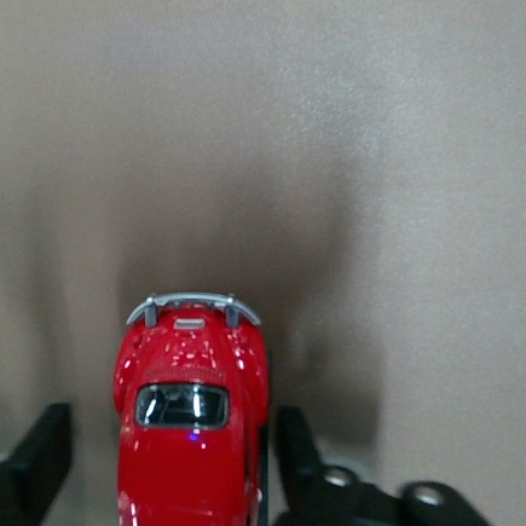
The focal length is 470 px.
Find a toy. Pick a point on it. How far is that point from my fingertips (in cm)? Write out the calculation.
Where the fingertips would meet: pixel (178, 427), depth ~ 16.4 cm
Toy: pixel (191, 364), depth ~ 11.7 cm
Ahead = object depth - fingertip depth = 11.7 - 16.4 = -4.7 cm
Right of the fingertips ~ 0.6 cm
Down from the fingertips ~ -3.3 cm
Straight-line distance = sqrt(ahead**2 + right**2 + down**2) = sqrt((-4.7)**2 + 0.6**2 + (-3.3)**2) = 5.8 cm
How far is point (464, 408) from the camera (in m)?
0.14
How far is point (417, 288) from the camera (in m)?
0.14
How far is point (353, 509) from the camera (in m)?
0.10
